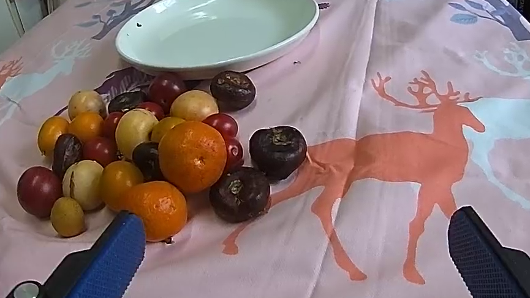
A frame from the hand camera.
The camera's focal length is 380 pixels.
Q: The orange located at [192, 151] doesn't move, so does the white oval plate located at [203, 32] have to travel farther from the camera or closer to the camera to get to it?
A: closer
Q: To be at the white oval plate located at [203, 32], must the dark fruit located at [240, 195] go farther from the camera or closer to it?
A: farther
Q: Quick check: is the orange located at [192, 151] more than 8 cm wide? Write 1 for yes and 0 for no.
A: 0
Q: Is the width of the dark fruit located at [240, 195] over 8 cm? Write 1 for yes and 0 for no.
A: 0
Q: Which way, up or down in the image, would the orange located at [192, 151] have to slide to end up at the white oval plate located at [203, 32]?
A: up
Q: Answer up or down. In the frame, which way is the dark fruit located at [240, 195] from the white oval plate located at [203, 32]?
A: down
